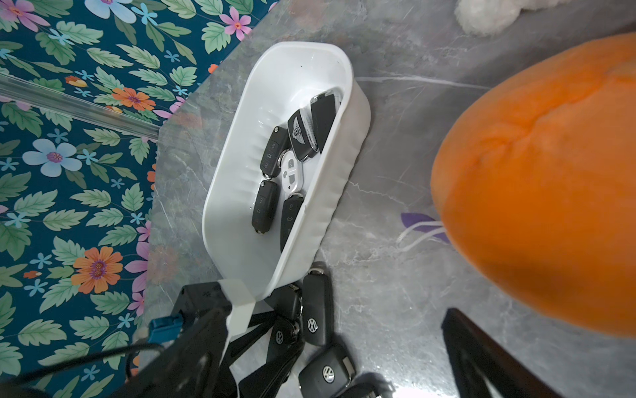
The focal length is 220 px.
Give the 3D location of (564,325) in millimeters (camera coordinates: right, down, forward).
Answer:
(147, 76, 138)

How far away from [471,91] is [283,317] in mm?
275

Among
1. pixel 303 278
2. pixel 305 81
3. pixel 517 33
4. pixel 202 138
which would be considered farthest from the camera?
pixel 202 138

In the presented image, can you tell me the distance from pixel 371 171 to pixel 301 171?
94 mm

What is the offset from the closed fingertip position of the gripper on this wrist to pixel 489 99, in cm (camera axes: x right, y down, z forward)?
(7.9, -9.3, 1.3)

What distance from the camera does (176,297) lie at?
1.462ft

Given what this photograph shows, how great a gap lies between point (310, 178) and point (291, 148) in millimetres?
48

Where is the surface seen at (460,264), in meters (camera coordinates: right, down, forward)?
(0.104, 0.051, 0.173)

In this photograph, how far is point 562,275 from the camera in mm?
81

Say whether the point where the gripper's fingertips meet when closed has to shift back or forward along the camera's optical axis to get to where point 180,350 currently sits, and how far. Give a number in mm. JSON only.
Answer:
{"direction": "back", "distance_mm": 27}

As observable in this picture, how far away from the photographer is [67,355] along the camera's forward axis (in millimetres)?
500

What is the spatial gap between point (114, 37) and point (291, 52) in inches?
17.72

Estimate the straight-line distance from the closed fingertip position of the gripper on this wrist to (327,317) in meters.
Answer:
0.14

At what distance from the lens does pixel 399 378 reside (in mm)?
187

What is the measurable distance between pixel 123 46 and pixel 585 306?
0.71m

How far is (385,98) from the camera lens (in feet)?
0.76

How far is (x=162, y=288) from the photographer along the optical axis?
0.49 meters

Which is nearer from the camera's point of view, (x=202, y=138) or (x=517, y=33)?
(x=517, y=33)

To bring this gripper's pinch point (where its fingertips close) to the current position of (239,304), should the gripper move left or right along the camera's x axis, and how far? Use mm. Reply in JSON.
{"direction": "left", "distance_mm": 75}

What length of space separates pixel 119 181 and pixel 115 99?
0.21 metres

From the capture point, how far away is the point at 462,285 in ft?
0.56

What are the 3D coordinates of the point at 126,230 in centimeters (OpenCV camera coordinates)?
(-55.9, 9.5, 62.0)

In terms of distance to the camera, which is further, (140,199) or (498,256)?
(140,199)

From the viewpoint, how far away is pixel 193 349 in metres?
0.07

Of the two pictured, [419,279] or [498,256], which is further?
[419,279]

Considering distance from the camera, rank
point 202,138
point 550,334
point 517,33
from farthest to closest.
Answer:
point 202,138, point 517,33, point 550,334

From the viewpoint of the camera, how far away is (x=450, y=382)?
0.546 feet
